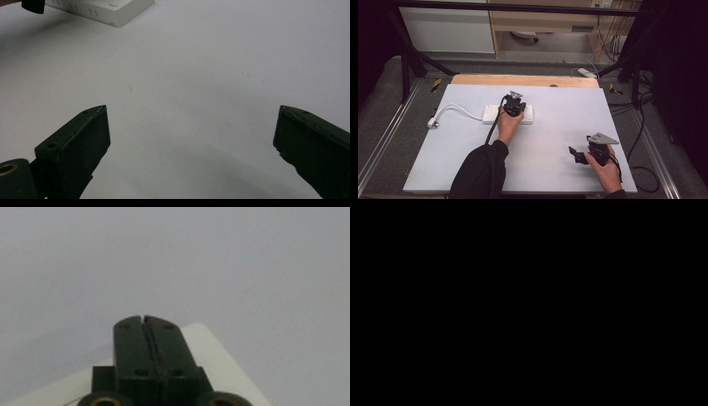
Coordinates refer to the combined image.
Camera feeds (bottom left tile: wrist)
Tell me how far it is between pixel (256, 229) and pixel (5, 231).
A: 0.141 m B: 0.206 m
A
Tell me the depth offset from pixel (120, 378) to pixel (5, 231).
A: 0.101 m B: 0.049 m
A
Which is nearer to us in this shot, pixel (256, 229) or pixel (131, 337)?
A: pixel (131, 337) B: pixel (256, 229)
A
